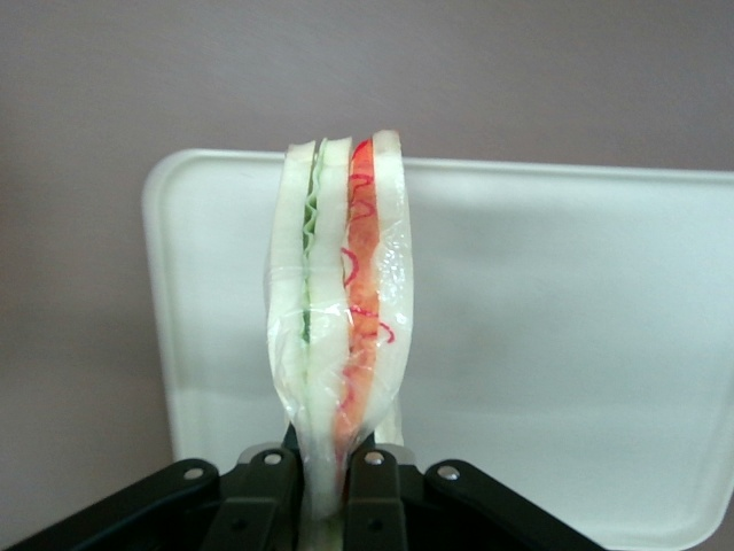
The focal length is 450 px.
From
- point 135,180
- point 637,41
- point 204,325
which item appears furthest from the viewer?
point 204,325

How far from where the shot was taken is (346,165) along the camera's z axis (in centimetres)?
14.9

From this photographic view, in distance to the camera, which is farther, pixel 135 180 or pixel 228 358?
pixel 228 358

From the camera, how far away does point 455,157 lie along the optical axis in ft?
0.813

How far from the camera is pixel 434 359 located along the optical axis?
11.21 inches

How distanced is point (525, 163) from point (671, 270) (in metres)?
0.112

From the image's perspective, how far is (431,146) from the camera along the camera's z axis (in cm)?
24.6

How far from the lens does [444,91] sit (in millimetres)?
237

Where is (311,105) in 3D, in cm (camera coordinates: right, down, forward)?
(-3.2, -9.6, 24.0)

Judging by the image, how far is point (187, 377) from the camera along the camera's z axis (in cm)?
29.1

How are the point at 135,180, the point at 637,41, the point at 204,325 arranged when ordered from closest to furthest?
1. the point at 637,41
2. the point at 135,180
3. the point at 204,325

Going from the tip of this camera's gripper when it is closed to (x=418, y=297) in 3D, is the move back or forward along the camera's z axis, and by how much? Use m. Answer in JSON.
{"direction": "forward", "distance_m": 0.109}

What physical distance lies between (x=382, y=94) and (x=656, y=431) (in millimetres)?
283

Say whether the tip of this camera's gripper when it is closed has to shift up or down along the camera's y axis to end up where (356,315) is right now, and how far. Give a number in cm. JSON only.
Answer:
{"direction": "up", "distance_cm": 4.3}

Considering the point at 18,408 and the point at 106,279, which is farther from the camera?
the point at 18,408

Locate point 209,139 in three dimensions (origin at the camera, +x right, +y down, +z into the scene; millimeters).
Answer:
(-90, -79, 247)

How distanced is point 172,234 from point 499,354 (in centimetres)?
21.4

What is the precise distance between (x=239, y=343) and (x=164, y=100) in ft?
0.483

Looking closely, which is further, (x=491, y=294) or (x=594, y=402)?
(x=594, y=402)

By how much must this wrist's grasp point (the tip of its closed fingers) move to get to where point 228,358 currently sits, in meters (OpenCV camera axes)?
(-0.079, -0.003, 0.123)

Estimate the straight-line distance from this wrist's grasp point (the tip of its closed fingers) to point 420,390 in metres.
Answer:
0.138

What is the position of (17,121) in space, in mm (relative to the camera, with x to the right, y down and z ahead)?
(-196, -89, 246)

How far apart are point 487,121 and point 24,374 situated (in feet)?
1.104

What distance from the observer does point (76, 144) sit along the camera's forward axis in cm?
25.0

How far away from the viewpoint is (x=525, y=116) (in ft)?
0.788

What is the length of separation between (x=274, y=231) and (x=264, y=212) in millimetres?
122

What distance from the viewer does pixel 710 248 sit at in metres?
0.260
